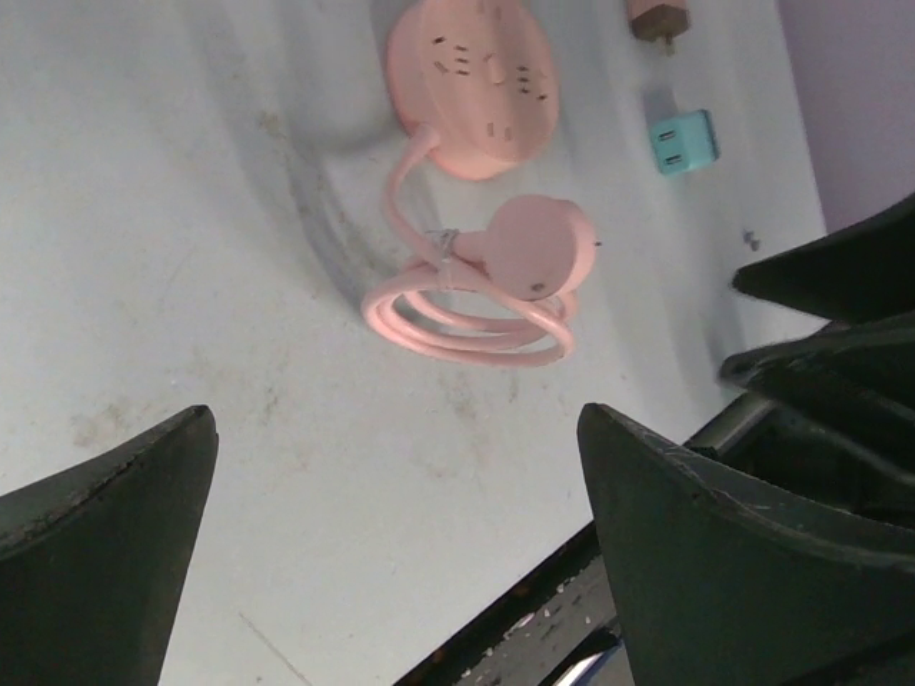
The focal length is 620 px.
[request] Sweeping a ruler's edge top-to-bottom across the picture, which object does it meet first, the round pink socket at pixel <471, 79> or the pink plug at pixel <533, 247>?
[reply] the round pink socket
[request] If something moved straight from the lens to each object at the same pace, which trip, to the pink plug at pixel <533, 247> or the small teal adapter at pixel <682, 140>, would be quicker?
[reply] the pink plug
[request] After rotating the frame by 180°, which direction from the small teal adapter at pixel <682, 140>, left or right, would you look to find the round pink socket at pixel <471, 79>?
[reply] right
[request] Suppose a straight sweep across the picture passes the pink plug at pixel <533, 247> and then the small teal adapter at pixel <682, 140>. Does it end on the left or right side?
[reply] right
